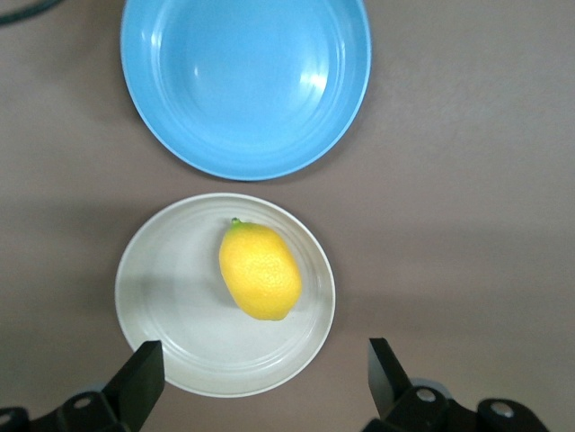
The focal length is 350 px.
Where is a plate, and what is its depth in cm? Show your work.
Pixel: (171, 310)
Edges: (147, 221), (305, 367)
Size in pixels = sqrt((305 - 147)**2 + (367 - 221)**2) = 215 px
Physical size ~ 19.6 cm
Distance from the camera = focal length * physical size / size in pixels = 350 * 19.6 / 215 = 31.9 cm
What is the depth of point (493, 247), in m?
0.337
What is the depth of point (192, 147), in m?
0.293
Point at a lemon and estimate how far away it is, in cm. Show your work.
Pixel: (260, 271)
Edges: (232, 220), (284, 318)
Size in pixels = sqrt((284 - 232)**2 + (318 - 220)**2) = 111 px
Physical size ~ 9.2 cm
Distance from the camera = focal length * physical size / size in pixels = 350 * 9.2 / 111 = 29.0 cm
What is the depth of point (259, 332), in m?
0.335
